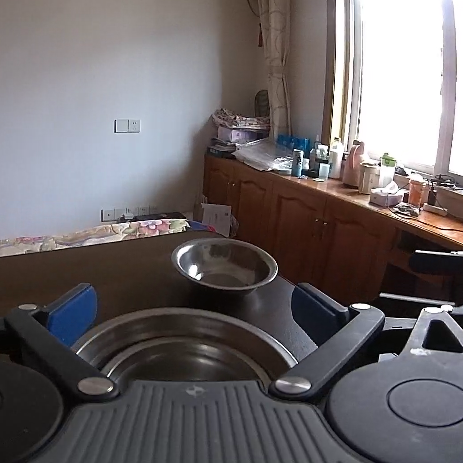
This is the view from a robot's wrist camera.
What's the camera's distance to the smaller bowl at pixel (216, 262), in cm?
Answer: Roughly 43.3 centimetres.
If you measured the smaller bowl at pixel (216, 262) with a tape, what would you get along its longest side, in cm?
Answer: That's around 13.0 centimetres.
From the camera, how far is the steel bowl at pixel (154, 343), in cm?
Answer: Roughly 25.1 centimetres.
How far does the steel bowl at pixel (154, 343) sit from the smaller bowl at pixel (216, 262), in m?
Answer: approx 0.196 metres
